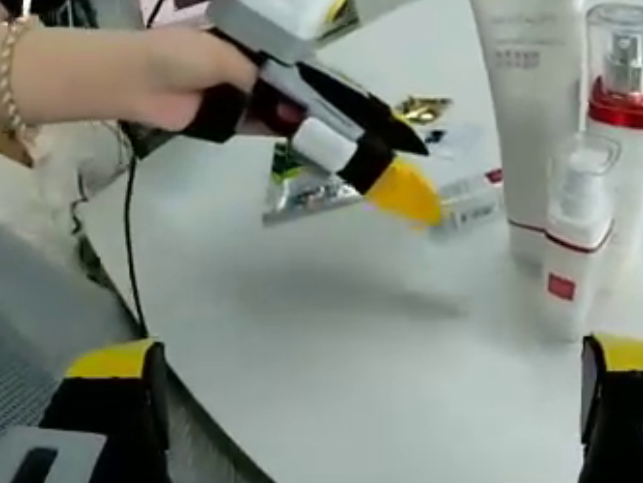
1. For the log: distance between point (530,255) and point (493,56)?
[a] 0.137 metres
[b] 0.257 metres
a
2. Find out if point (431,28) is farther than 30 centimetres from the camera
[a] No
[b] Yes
b
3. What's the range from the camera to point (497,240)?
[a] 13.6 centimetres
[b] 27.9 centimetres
b
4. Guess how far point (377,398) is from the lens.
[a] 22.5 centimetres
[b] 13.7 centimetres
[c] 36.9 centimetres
a
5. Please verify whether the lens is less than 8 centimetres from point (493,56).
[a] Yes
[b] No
b
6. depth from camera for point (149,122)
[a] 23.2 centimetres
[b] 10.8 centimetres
a
